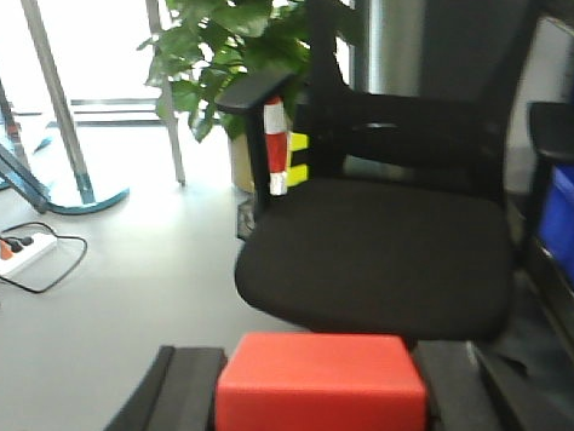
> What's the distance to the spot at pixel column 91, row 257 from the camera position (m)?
1.92
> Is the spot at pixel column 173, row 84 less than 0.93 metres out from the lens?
no
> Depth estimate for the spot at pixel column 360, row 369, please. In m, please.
0.09
